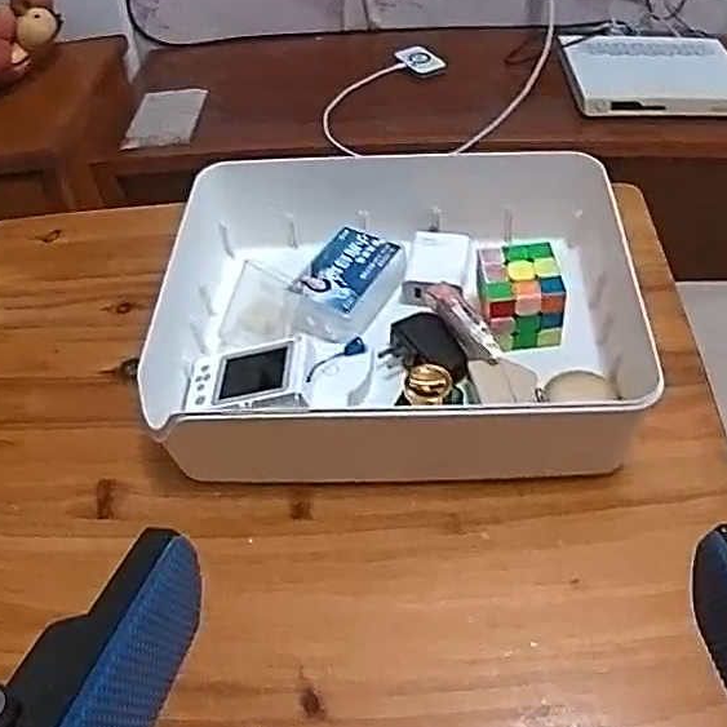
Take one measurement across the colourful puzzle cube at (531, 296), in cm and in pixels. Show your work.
Real span ≈ 5.9 cm
Endpoints: (478, 296), (567, 296)
Apparent span = 567 - 478 = 89 px
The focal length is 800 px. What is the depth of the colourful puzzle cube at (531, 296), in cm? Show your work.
Distance = focal length × real span / apparent span = 800 × 5.9 / 89 = 53.0 cm
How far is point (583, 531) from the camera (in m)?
0.467
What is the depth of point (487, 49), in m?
1.428
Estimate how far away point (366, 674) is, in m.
0.406
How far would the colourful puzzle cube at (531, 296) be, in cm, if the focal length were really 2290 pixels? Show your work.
Distance = focal length × real span / apparent span = 2290 × 5.9 / 89 = 151.8 cm
